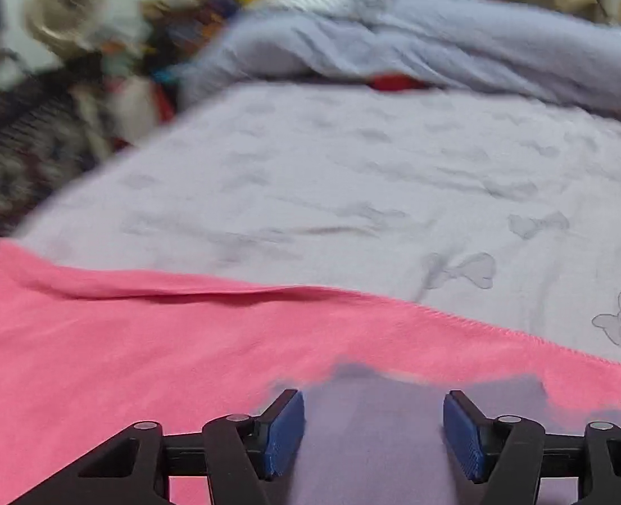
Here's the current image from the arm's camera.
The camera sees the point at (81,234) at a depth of 34.4 centimetres.
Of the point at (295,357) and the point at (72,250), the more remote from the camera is the point at (72,250).
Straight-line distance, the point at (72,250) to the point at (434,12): 62.5 centimetres.
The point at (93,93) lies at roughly 119.5 centimetres from the camera.
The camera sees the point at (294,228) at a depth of 31.0 centimetres.
